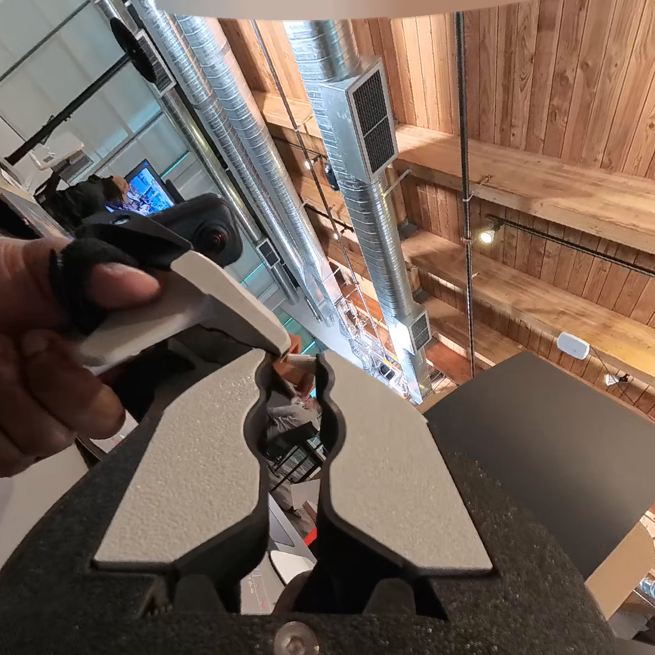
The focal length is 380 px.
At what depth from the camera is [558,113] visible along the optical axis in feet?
9.049

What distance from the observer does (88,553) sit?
0.056 m

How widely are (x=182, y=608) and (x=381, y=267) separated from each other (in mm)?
4252

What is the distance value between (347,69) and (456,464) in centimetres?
312.1

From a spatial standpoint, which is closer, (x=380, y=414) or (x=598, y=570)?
(x=380, y=414)

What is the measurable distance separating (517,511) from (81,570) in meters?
0.078

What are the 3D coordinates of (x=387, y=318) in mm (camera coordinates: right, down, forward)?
(741, -50, 5124)

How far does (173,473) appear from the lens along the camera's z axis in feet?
0.241

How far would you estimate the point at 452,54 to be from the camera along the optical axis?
2.996 meters

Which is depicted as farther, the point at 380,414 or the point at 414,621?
the point at 380,414

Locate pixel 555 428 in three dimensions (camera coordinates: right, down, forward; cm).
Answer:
(35.4, 16.6, 62.1)

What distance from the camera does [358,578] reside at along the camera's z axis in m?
0.067

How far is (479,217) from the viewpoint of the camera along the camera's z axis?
3864 millimetres

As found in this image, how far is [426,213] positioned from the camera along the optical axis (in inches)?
174.15

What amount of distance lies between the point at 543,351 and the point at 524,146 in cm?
246.2

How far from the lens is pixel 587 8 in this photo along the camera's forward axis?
2.310m

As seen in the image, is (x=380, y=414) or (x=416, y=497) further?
(x=380, y=414)

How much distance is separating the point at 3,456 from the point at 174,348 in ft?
0.261

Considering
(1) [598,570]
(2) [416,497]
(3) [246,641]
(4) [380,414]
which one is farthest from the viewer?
(1) [598,570]

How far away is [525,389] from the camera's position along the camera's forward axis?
687 mm

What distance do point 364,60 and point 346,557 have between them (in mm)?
3237

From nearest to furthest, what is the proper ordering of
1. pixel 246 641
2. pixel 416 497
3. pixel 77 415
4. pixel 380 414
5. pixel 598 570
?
pixel 246 641 < pixel 416 497 < pixel 380 414 < pixel 77 415 < pixel 598 570

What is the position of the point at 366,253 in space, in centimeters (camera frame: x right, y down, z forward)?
(38.3, -72.4, 424.8)
